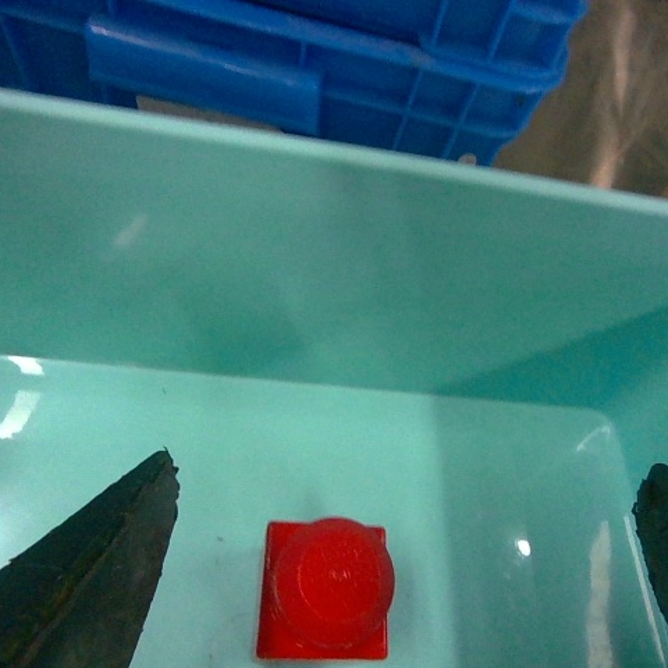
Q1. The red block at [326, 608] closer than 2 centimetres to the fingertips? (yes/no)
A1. No

